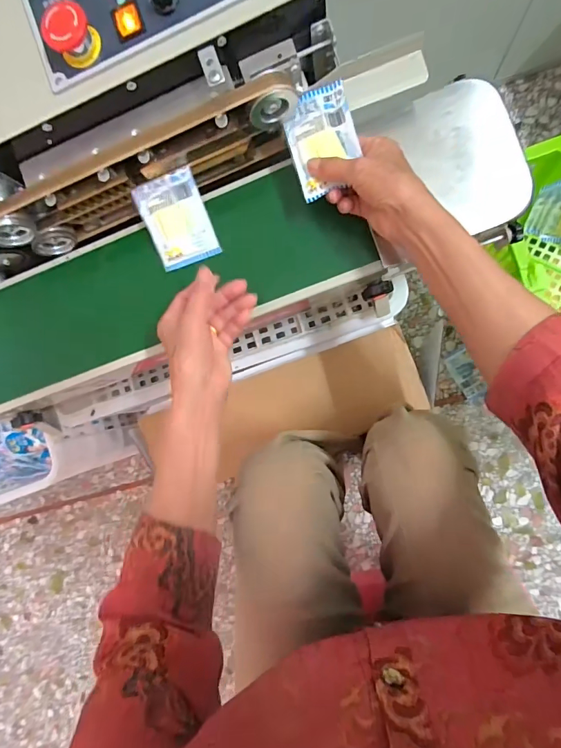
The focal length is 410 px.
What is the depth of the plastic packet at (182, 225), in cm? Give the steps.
Edges: (159, 176), (194, 263)
Actual size ≈ 10.2 cm
Size in the image = √((194 − 159)² + (263 − 176)²) = 94 px
Depth = focal length × actual size / size in the image = 410 × 10.2 / 94 = 44.5 cm
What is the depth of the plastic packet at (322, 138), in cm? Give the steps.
Edges: (309, 90), (336, 189)
Actual size ≈ 10.0 cm
Size in the image = √((336 − 309)² + (189 − 90)²) = 103 px
Depth = focal length × actual size / size in the image = 410 × 10.0 / 103 = 39.8 cm
